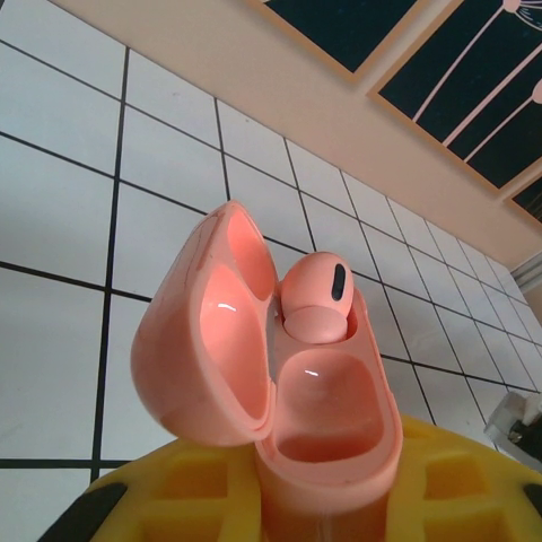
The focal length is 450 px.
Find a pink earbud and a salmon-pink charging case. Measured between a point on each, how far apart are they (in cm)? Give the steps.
Pink earbud: pixel (317, 288), depth ≈ 8.6 cm
Salmon-pink charging case: pixel (325, 428), depth ≈ 7.1 cm
Difference in the image plane ≈ 2.2 cm
Depth difference = 8.6 - 7.1 = 1.5 cm
Straight-line distance = √(difference in the image plane² + depth difference²) = √(2.2² + 1.5²) = 2.7 cm
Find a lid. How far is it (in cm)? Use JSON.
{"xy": [200, 358], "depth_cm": 5.6}
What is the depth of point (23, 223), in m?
0.25
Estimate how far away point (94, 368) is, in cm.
23.2
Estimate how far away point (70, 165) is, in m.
0.30
